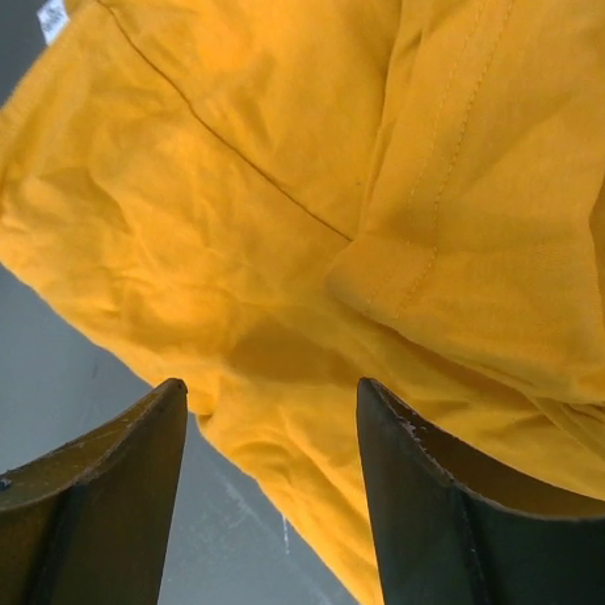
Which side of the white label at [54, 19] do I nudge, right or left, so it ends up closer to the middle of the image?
Left

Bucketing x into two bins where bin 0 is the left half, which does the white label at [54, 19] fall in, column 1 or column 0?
Column 0

